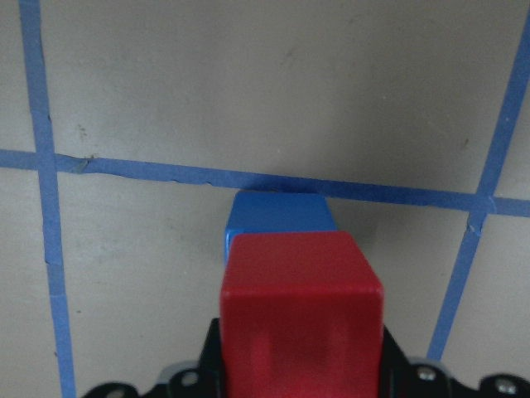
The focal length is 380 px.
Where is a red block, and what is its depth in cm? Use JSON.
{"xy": [302, 292], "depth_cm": 12.1}
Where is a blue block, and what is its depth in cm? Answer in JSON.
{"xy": [258, 211], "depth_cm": 18.2}
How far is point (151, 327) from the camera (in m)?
0.242
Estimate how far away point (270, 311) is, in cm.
12.2
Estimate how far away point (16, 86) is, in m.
0.191
